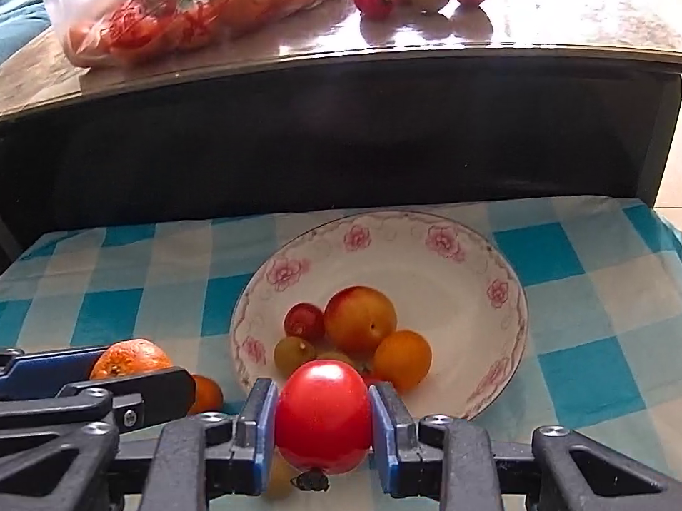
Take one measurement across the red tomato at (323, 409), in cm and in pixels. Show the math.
Real size ≈ 2.9 cm
Edges: (323, 360), (323, 471)
Size in the image = 471 - 360 = 111 px
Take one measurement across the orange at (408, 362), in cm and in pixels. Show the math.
Real size ≈ 3.2 cm
Edges: (381, 341), (425, 376)
Size in the image = √((425 - 381)² + (376 - 341)²) = 56 px
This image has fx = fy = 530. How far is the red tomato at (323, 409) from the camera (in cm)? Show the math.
Distance = focal length × real size / size in the image = 530 × 2.9 / 111 = 13.8 cm
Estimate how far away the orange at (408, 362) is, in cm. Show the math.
Distance = focal length × real size / size in the image = 530 × 3.2 / 56 = 30.3 cm
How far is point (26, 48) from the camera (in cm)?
52.0
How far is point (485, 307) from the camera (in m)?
0.326
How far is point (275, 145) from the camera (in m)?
0.390
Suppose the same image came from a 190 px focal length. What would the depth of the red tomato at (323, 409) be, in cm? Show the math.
Distance = focal length × real size / size in the image = 190 × 2.9 / 111 = 5.0 cm
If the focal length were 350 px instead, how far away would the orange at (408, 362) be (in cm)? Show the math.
Distance = focal length × real size / size in the image = 350 × 3.2 / 56 = 20.0 cm
